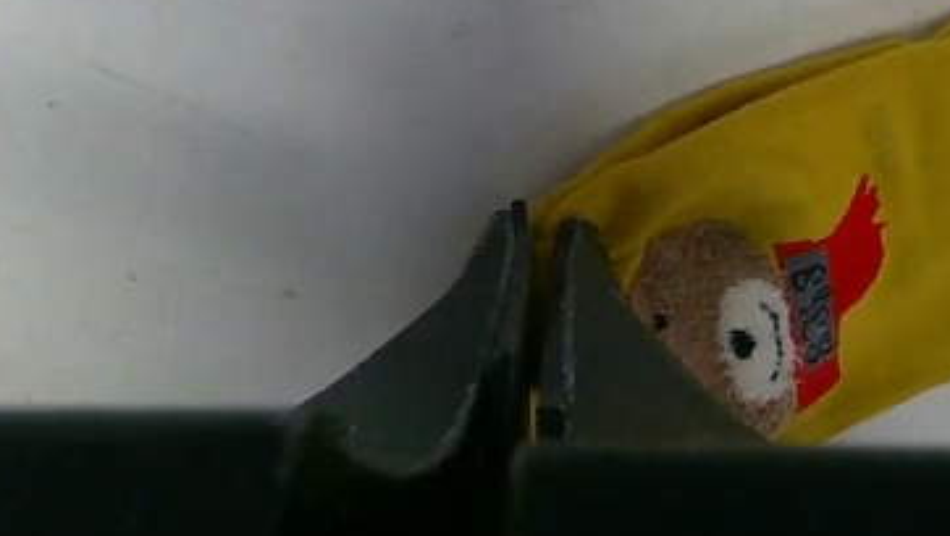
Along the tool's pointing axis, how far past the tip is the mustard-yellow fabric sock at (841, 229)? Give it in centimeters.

Around 1.3 cm to go.

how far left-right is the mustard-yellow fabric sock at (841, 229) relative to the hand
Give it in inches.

1.8 in right, roughly.

